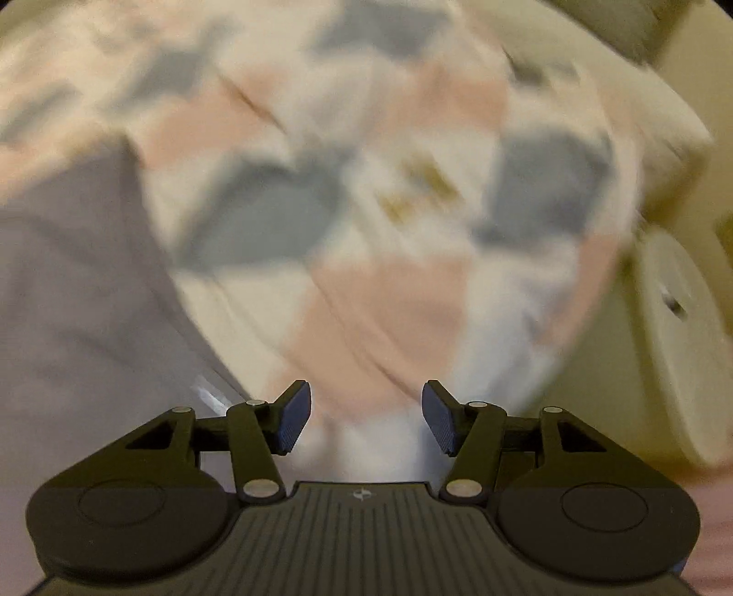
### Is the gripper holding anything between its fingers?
No, there is nothing held between the gripper's fingers.

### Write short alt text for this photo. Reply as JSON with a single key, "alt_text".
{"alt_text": "A black two-fingered gripper above patterned fabric in white, grey and peach, with a plain grey cloth on the left."}

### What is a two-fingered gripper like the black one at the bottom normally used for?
It is normally used for grasping, lifting and moving objects.

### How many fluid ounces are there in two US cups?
16 US fluid ounces

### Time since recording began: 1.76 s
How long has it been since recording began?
It has been 1.76 seconds since recording began.

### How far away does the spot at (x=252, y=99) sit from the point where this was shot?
The spot at (x=252, y=99) sits about 269 mm away.

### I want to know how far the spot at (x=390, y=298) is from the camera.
238 mm or so.

